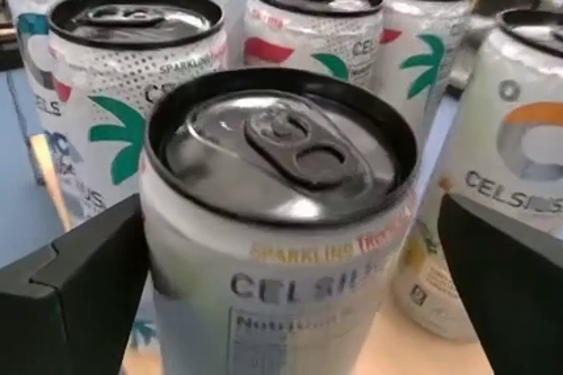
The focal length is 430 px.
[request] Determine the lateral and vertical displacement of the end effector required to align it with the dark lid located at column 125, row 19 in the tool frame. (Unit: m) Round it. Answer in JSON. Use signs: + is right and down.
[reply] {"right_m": -0.05, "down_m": -0.04}
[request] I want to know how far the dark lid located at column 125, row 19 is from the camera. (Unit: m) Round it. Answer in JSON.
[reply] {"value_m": 0.13}
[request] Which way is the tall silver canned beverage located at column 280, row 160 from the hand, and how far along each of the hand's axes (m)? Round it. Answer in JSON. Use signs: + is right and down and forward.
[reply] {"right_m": -0.01, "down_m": -0.02, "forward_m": -0.02}
